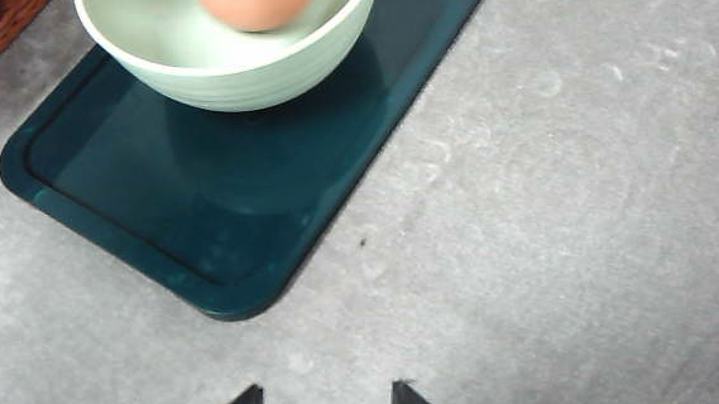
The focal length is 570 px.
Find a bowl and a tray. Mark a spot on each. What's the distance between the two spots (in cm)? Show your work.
Bowl: at (142, 13), depth ~ 26.6 cm
Tray: at (215, 202), depth ~ 26.4 cm
Gap across the image ~ 9.4 cm
Depth gap = 26.6 - 26.4 = 0.2 cm
Straight-line distance = sqrt(gap across the image**2 + depth gap**2) = sqrt(9.4**2 + 0.2**2) = 9.4 cm
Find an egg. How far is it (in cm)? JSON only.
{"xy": [262, 1], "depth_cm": 27.0}
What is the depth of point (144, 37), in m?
0.263
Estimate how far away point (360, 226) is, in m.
0.254
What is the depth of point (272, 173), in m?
0.266
